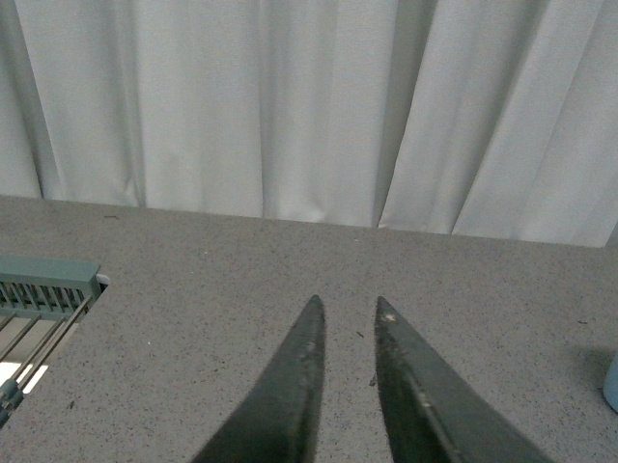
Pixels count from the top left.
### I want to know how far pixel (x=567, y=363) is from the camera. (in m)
Approximately 0.440m.

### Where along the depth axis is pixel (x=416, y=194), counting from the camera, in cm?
The depth is 62.8cm.

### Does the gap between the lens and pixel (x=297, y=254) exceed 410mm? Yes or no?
yes

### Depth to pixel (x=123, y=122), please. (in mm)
It's 600mm away.

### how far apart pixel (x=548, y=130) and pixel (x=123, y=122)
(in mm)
My estimate is 638mm.

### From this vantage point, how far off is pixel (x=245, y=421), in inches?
2.4in from the camera.

